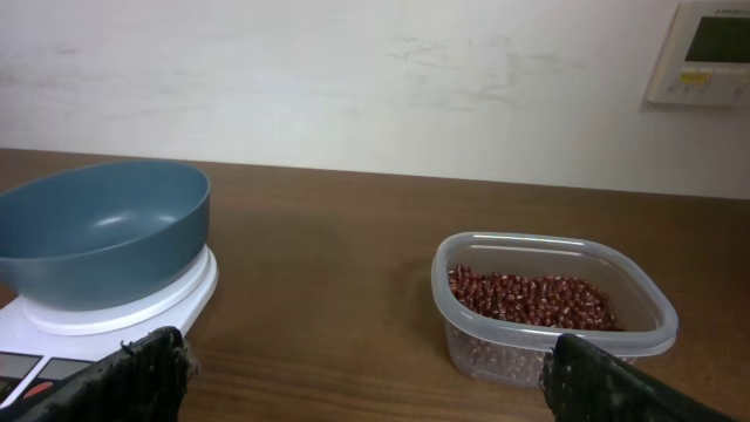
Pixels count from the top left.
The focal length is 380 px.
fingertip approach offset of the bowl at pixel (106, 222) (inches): 10.3
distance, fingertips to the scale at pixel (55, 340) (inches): 12.2
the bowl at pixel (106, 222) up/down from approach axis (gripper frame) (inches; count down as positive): 3.7
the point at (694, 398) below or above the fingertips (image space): below
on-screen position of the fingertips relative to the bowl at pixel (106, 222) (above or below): below
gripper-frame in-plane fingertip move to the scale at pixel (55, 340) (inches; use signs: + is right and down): (-9.4, 5.3)
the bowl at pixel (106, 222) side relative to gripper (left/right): left
